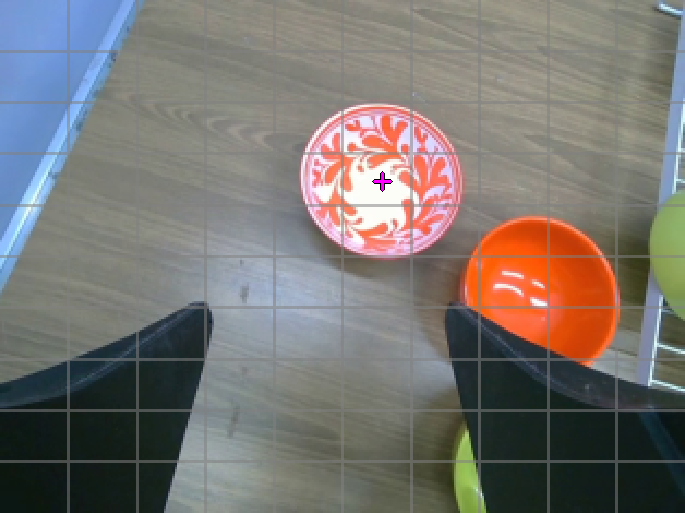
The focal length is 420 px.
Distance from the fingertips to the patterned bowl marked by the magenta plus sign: 0.207m.
